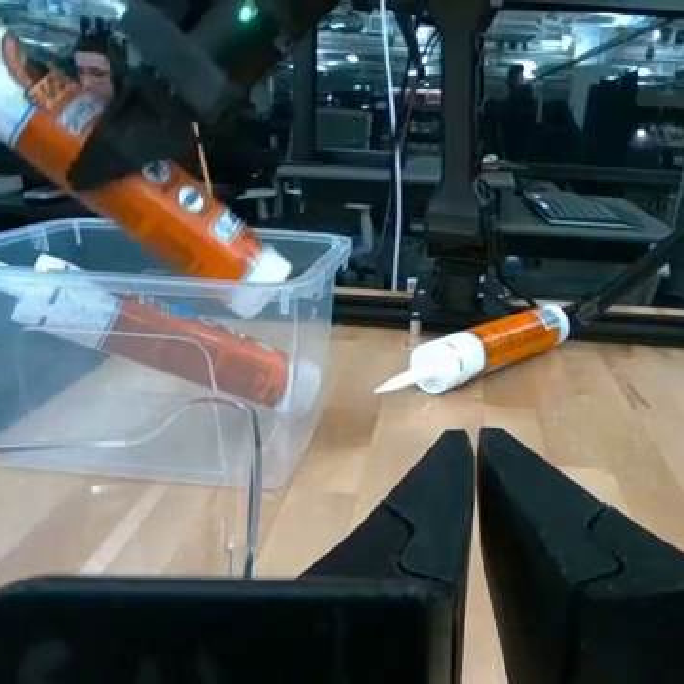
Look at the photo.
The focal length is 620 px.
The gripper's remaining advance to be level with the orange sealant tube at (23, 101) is 263 mm.
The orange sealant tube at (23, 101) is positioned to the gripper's left.
